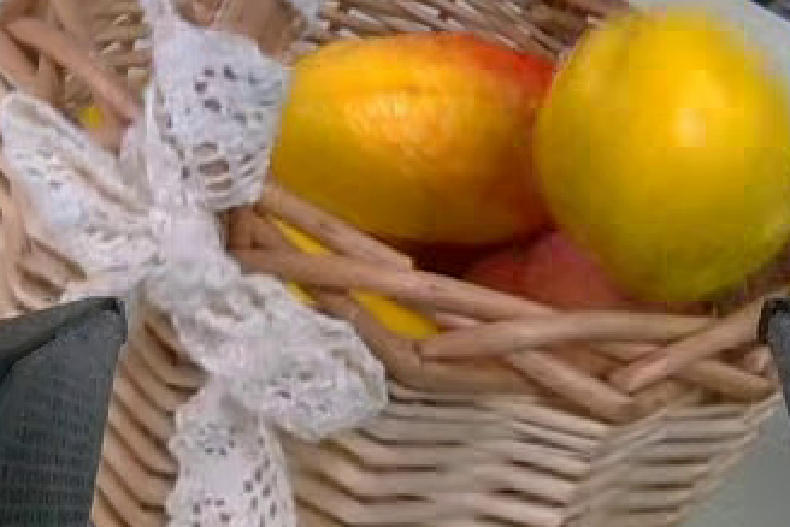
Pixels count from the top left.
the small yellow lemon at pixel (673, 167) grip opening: 2.0 in
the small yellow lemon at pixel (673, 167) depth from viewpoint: 6.4 in
